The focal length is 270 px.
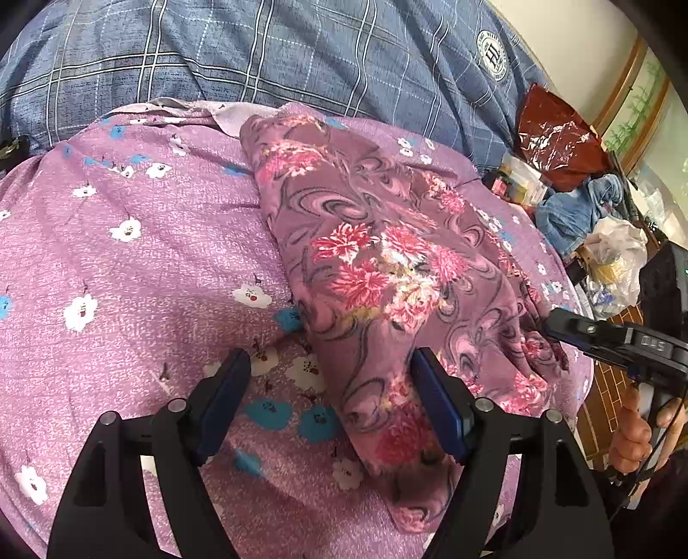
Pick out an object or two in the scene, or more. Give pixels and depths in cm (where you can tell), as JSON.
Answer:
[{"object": "purple flowered sheet", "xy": [129, 267], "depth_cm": 11.7}, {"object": "plastic bag", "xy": [614, 258]}, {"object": "red foil bag", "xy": [554, 138]}, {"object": "blue plaid quilt", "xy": [258, 52]}]

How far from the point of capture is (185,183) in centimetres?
17.2

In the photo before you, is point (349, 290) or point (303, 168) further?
point (303, 168)

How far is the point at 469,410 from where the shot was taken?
0.068m

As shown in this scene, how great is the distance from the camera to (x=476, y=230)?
213 mm

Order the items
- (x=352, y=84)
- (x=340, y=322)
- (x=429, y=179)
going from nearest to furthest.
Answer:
(x=340, y=322) < (x=429, y=179) < (x=352, y=84)

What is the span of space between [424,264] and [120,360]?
0.150 m

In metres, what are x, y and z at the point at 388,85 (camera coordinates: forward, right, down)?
(0.310, 0.086, -0.292)

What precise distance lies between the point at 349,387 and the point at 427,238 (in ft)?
0.289

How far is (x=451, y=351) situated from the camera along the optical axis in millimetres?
118

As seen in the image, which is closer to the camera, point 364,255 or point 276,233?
point 364,255

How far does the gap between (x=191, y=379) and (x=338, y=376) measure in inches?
2.50

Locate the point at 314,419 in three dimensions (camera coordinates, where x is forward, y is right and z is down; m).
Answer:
(0.113, -0.008, 0.065)

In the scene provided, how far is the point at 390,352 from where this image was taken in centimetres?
10.3

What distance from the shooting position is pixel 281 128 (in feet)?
0.576

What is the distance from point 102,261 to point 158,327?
0.208 feet

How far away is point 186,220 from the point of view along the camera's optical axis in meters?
0.151

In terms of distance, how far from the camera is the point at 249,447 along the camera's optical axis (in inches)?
3.57
